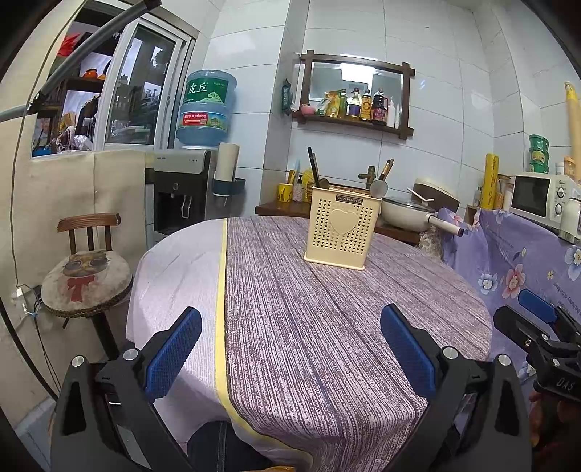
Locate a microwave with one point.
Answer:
(541,198)

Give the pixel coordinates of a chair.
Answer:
[87, 276]

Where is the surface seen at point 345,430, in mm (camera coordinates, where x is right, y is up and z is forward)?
(45, -155, 132)

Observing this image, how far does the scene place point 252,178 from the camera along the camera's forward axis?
1.085 meters

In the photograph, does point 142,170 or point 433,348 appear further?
point 142,170

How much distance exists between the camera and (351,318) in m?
0.290

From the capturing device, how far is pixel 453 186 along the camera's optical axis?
3.813ft

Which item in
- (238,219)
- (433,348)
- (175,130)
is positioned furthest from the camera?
(175,130)

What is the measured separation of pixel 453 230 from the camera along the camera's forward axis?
2.388ft

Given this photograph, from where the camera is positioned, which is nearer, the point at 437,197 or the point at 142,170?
the point at 142,170

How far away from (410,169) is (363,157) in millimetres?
317

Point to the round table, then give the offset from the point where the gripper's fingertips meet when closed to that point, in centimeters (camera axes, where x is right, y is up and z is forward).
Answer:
[309, 327], offset (2.3, -6.9, 13.3)

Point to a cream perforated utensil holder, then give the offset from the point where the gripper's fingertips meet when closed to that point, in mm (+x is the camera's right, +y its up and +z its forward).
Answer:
[340,231], offset (98, 60, 307)

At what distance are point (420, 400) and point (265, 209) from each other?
3.211 feet

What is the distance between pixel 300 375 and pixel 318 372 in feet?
0.063

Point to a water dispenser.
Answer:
(185, 196)

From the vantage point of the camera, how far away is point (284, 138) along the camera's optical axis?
1.258m

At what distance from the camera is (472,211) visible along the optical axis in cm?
109.3

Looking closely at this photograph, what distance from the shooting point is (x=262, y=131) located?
1004 mm

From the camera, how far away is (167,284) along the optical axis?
0.989 feet

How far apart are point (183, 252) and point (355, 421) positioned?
417 mm

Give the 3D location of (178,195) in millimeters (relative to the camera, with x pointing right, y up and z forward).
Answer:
(-520, 222, 919)
